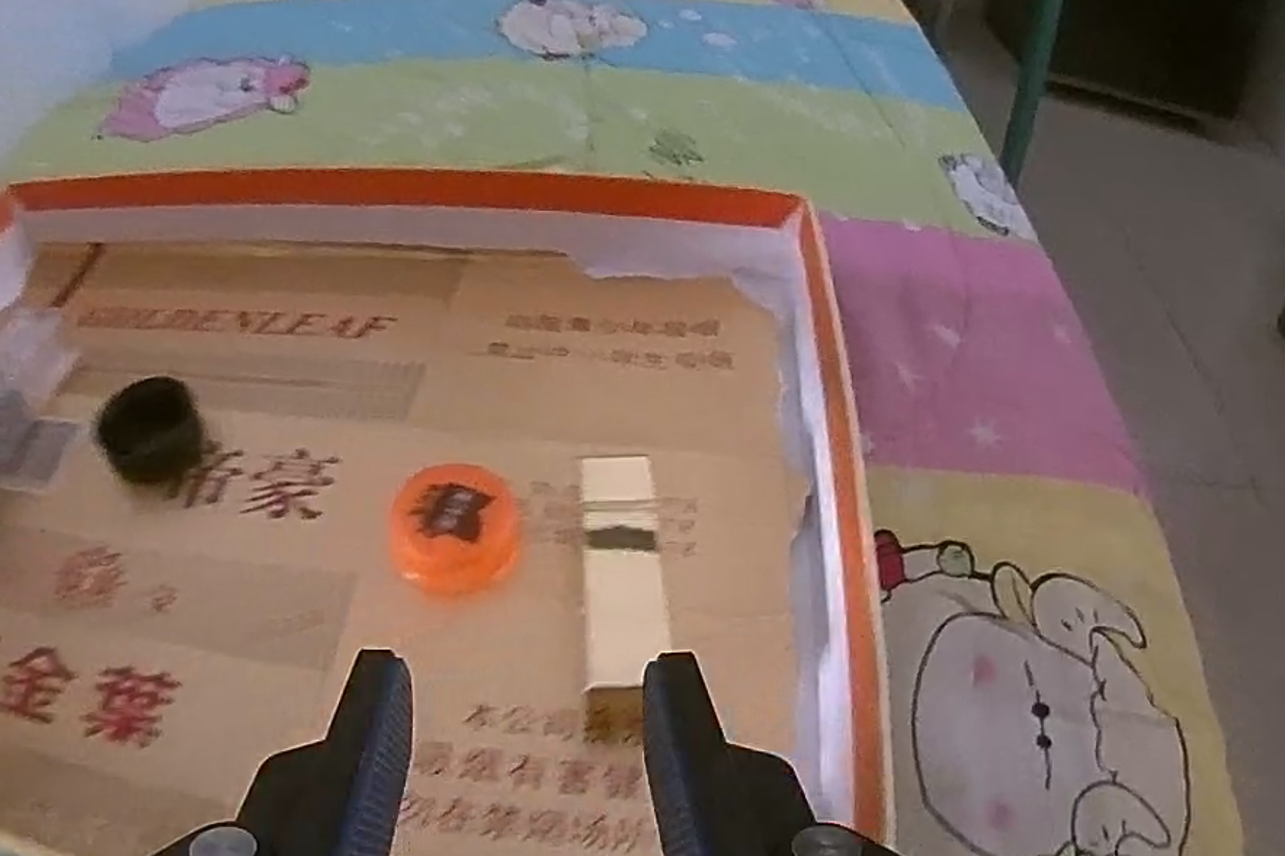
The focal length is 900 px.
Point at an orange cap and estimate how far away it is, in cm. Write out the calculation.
Pixel: (457, 535)
Edges: (446, 464), (462, 594)
Span in pixels = √((462 − 446)² + (594 − 464)²) = 131 px
Physical span ≈ 3.1 cm
Distance from the camera = focal length × physical span ÷ span in pixels = 900 × 3.1 ÷ 131 = 21.3 cm
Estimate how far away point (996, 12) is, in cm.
183.1
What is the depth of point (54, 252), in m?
0.320
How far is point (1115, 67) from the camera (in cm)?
158.3
